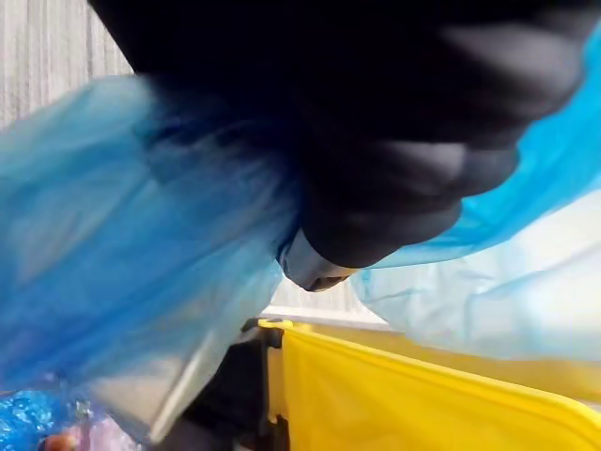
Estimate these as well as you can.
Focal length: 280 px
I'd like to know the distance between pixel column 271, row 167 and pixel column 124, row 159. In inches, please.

Around 2.2in.

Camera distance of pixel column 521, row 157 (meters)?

Estimated at 0.098m.

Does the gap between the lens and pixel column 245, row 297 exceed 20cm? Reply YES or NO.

NO.

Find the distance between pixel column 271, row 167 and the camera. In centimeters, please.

Its depth is about 10.3cm.

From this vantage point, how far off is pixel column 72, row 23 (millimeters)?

I'd estimate 503mm.

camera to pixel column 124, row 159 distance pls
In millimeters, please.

The depth is 105mm.

